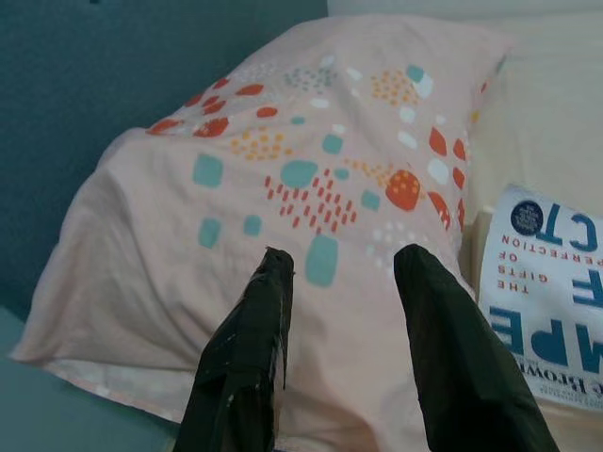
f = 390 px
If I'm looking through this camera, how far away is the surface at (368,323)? 9.9 inches
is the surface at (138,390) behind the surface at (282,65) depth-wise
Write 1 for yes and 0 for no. 0
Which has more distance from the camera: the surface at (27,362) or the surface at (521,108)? the surface at (521,108)
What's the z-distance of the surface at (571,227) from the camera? 14.1 inches
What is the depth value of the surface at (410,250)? 4.0 inches
